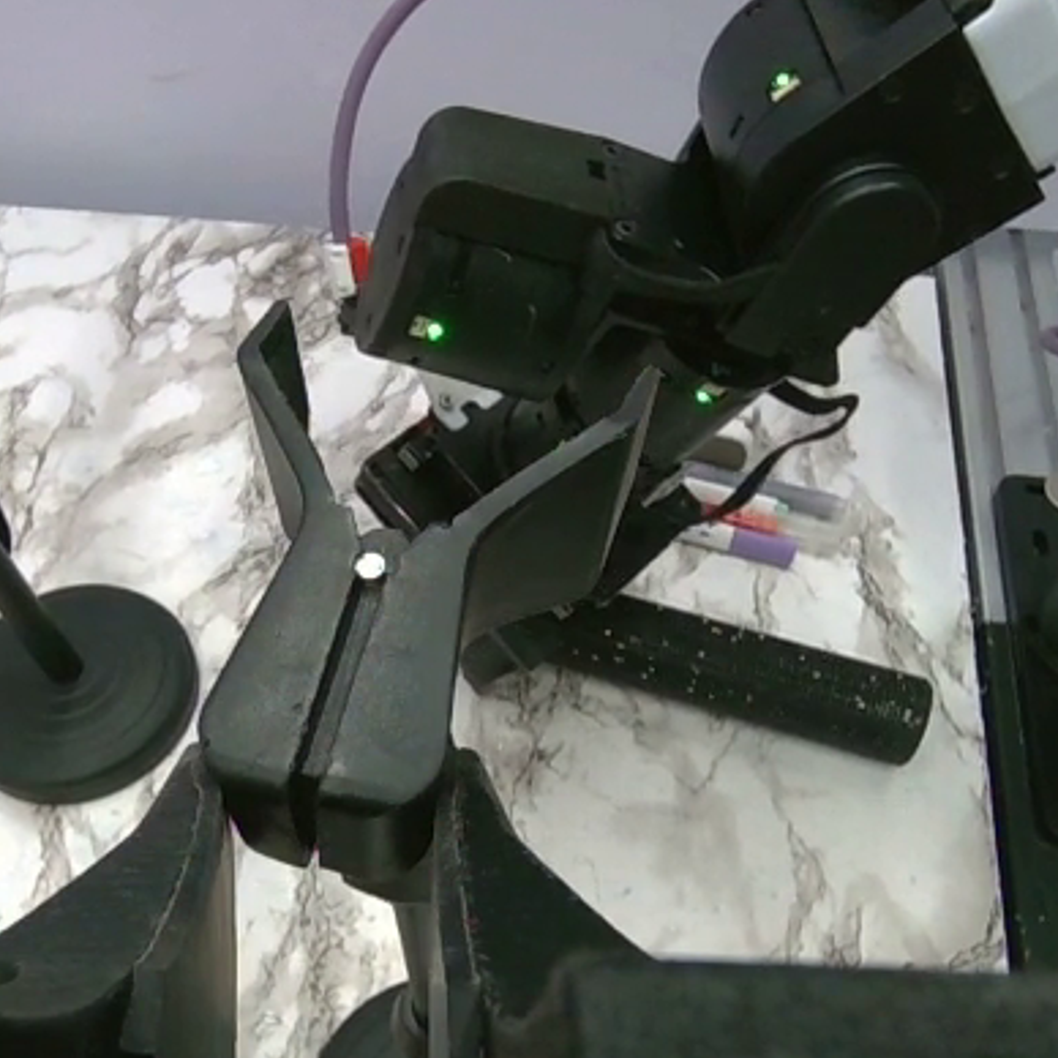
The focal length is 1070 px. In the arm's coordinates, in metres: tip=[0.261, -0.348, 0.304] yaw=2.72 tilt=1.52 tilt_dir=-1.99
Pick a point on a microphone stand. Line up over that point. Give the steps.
Microphone stand: at (77, 685)
Spot straight below the gripper: (345, 773)
Offset right in the picture: about -0.156 m
Offset up in the picture: about 0.199 m
Picture right, in the arm's axes = (cos(yaw), sin(yaw)) = (cos(2.72), sin(2.72)) = (-0.912, 0.409)
Picture up, in the arm's axes = (-sin(yaw), cos(yaw)) = (-0.409, -0.912)
Move = offset right * picture right + offset up * picture up = -0.156 * (-0.912, 0.409) + 0.199 * (-0.409, -0.912) = (0.061, -0.245) m
New position = tip + move = (0.261, -0.348) + (0.061, -0.245) = (0.322, -0.593) m
Length of the move = sqrt(0.061^2 + (-0.245)^2) = 0.252 m
Lined up to begin with (within 0.02 m)? 0.252 >= 0.02, so no
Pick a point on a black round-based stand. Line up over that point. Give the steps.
Black round-based stand: at (53, 740)
Spot straight below the gripper: (345, 773)
Offset right in the picture: about -0.164 m
Offset up in the picture: about 0.173 m
Picture right, in the arm's axes = (cos(yaw), sin(yaw)) = (cos(2.72), sin(2.72)) = (-0.912, 0.409)
Picture up, in the arm's axes = (-sin(yaw), cos(yaw)) = (-0.409, -0.912)
Move = offset right * picture right + offset up * picture up = -0.164 * (-0.912, 0.409) + 0.173 * (-0.409, -0.912) = (0.079, -0.225) m
New position = tip + move = (0.261, -0.348) + (0.079, -0.225) = (0.340, -0.573) m
Length of the move = sqrt(0.079^2 + (-0.225)^2) = 0.238 m
Lined up to begin with (within 0.02 m)? 0.238 >= 0.02, so no
